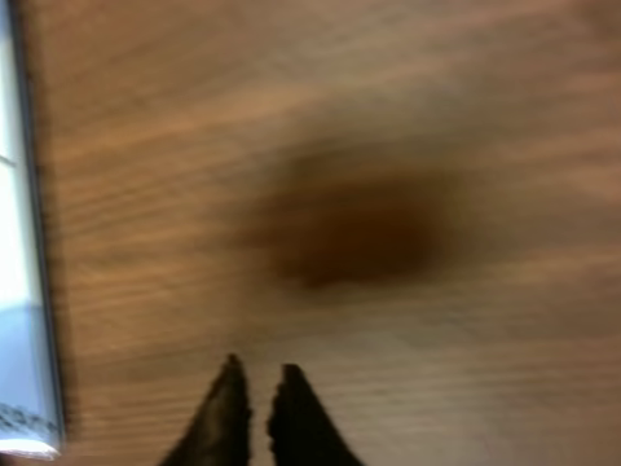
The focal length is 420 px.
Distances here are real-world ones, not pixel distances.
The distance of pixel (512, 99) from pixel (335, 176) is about 0.05 m.
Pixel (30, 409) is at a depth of 0.13 m.
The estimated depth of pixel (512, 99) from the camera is 0.11 m.
